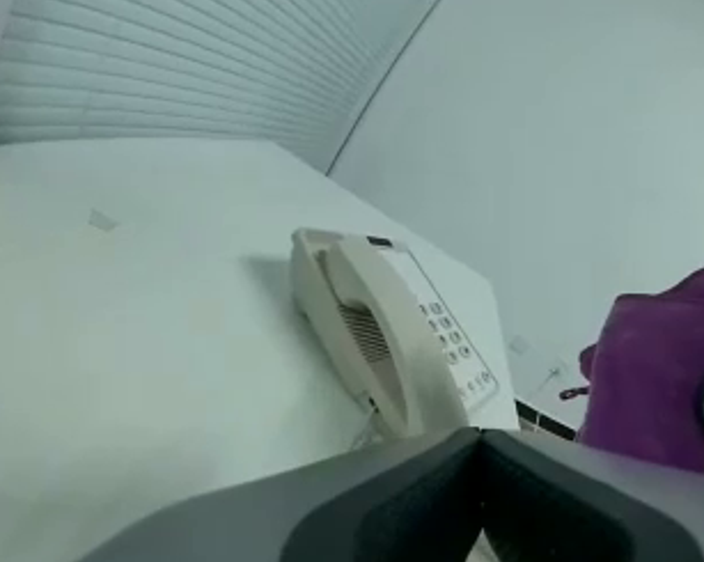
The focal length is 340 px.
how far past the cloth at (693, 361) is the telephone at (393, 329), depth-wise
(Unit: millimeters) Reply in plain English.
The offset in depth of the telephone at (393, 329) relative to the cloth at (693, 361) is 149 millimeters.

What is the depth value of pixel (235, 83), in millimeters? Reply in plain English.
Pixel (235, 83) lies at roughly 614 millimeters from the camera.

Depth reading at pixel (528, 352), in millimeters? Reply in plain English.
Relative to the camera, pixel (528, 352) sits at a depth of 1543 millimeters.

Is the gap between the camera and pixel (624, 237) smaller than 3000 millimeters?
Yes.

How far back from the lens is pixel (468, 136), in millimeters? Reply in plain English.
In camera coordinates, pixel (468, 136) has a depth of 1179 millimeters.

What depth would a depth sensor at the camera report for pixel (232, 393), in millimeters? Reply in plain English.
The camera depth at pixel (232, 393) is 245 millimeters.

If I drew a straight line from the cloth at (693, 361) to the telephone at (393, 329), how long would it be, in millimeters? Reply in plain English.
Between the cloth at (693, 361) and the telephone at (393, 329), the distance is 192 millimeters.

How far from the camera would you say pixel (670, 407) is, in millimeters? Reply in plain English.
Seen from the camera, pixel (670, 407) lies at a depth of 109 millimeters.

